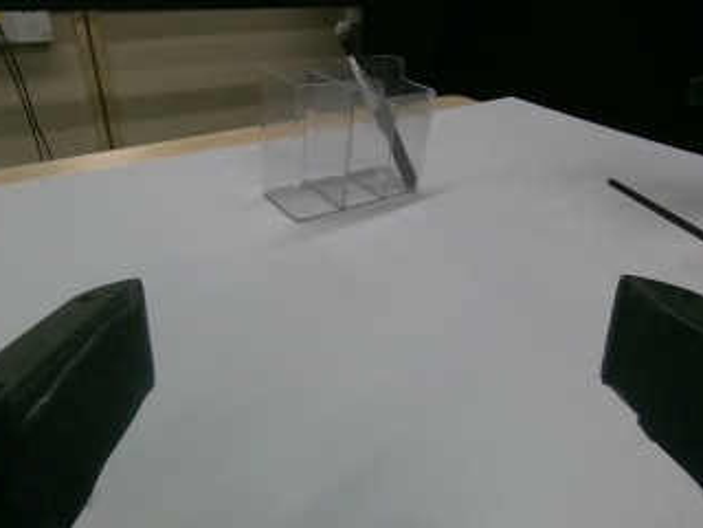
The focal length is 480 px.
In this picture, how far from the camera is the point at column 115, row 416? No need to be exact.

77 millimetres.

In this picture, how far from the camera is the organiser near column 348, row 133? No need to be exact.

339 millimetres.

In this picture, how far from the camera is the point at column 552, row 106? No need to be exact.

1196 millimetres.

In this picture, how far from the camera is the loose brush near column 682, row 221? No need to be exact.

409 millimetres.

